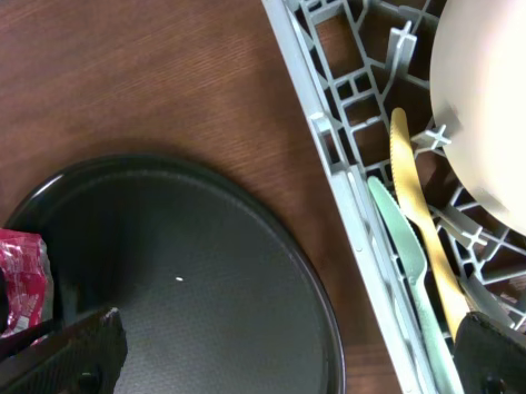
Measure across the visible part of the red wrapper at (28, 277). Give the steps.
Actual size ≈ 4.5 cm
Edge pixels: (5, 281), (51, 274)
Size in the image = √((51 − 5)² + (281 − 274)²) = 47 px
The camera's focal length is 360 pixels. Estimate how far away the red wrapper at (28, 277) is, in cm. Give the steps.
Depth = focal length × actual size / size in the image = 360 × 4.5 / 47 = 34.5 cm
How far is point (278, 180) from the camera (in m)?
0.298
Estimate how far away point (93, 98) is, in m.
0.333
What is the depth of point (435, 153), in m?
0.265
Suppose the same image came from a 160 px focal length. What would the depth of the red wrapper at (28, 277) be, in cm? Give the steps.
Depth = focal length × actual size / size in the image = 160 × 4.5 / 47 = 15.3 cm
